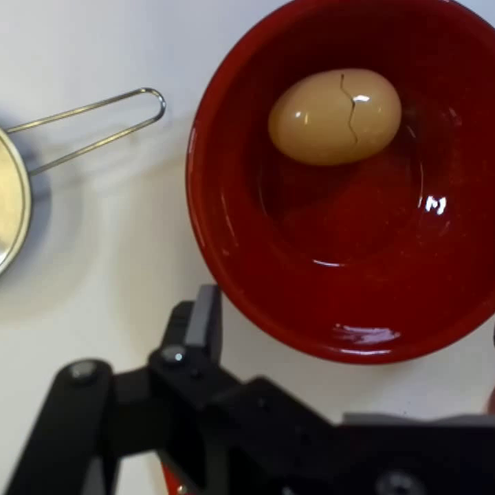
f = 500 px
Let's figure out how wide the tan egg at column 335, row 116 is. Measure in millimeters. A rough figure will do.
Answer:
40 millimeters
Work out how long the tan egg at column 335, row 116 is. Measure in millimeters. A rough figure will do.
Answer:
58 millimeters
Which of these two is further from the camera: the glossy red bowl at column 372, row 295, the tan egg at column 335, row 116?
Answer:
The glossy red bowl
